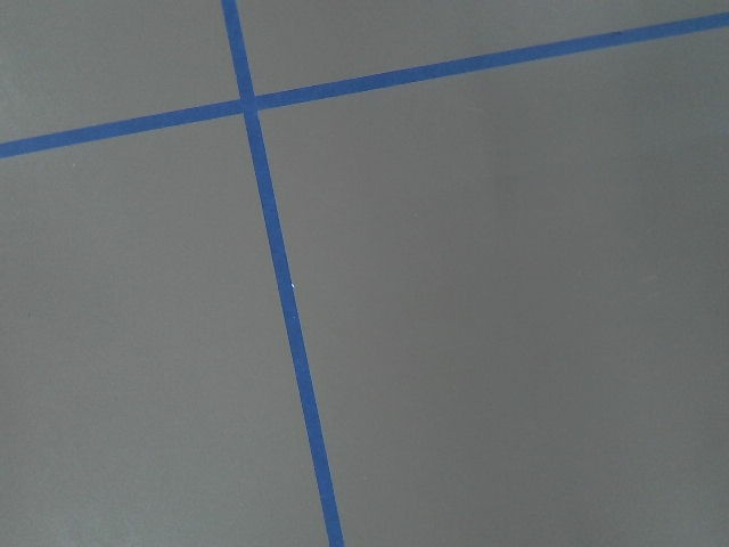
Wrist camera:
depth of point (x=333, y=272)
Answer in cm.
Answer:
About 36.8 cm.
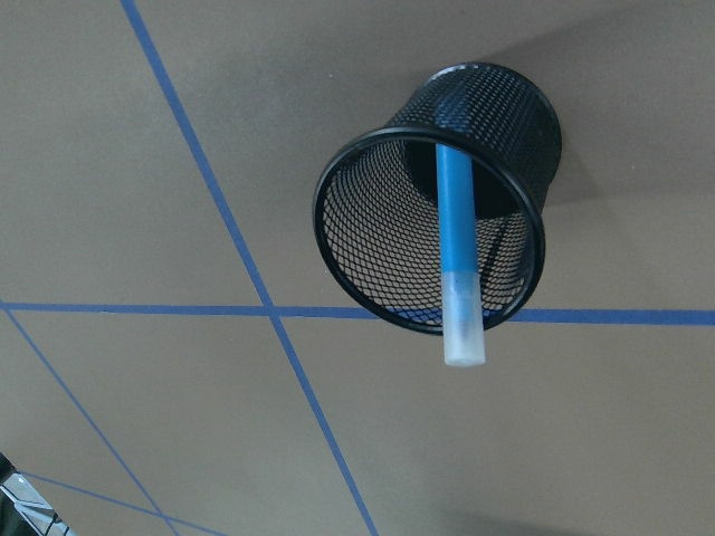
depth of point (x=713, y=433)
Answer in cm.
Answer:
About 30.7 cm.
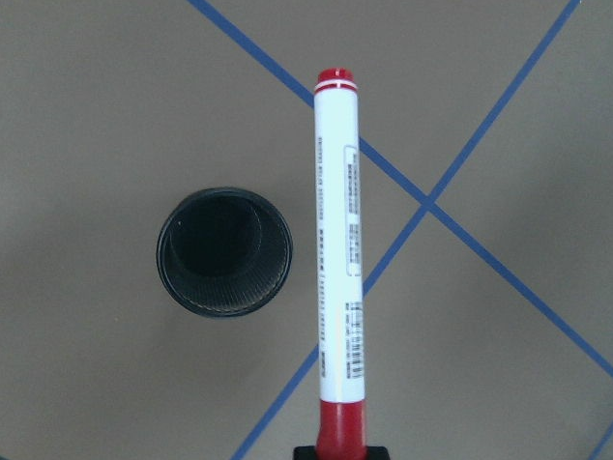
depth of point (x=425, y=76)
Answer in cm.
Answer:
About 43.6 cm.
